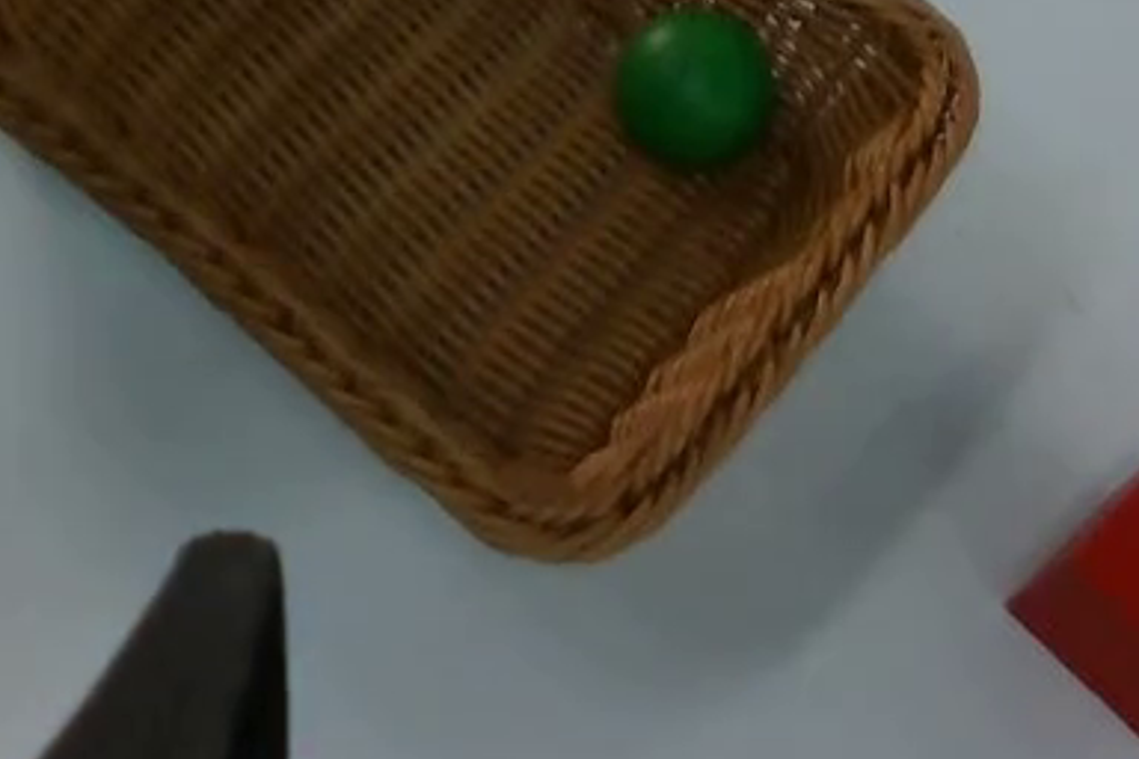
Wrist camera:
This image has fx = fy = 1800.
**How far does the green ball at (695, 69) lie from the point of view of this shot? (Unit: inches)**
About 19.6 in

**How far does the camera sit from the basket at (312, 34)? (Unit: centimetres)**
About 55.0 cm

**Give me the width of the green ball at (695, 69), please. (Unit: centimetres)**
About 4.2 cm

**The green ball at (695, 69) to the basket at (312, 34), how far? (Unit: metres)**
About 0.120 m

